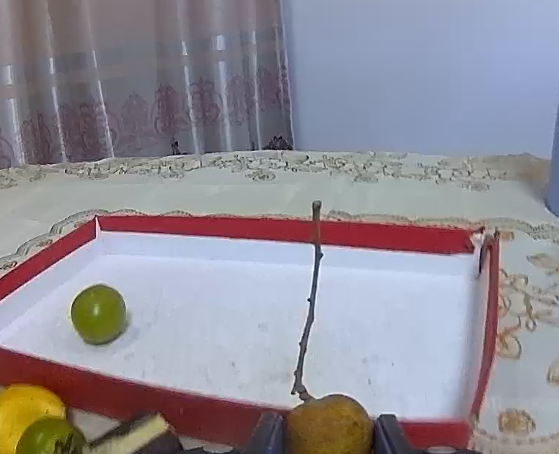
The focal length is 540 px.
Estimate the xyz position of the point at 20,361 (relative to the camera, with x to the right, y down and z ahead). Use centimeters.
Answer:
(-14.0, 6.8, 26.1)

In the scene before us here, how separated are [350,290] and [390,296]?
0.089 ft

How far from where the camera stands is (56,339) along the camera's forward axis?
33.0 centimetres

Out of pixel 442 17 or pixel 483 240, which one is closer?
pixel 483 240

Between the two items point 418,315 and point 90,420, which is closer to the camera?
point 90,420

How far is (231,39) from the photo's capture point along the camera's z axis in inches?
53.88

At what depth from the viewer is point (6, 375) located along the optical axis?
0.908ft

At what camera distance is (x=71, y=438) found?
0.205 m

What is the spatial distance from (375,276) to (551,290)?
4.82 inches

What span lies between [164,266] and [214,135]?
1.037 metres

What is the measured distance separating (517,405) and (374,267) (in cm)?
15.7

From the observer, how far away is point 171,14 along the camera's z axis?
4.059 feet

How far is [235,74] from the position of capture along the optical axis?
4.625 ft

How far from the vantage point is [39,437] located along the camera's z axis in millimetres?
204

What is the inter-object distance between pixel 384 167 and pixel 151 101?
0.757 meters

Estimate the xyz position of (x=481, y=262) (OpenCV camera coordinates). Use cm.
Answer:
(13.2, 2.2, 34.1)

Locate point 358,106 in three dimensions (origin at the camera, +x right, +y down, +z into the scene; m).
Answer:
(0.197, -0.311, 1.361)

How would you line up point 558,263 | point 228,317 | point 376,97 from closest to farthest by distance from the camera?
1. point 228,317
2. point 558,263
3. point 376,97

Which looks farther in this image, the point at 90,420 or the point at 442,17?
the point at 442,17

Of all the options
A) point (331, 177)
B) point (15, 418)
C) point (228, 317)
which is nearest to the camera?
point (15, 418)

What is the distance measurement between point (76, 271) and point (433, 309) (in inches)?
11.09

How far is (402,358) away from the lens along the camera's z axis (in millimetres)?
281

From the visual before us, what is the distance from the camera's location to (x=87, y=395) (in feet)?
0.820
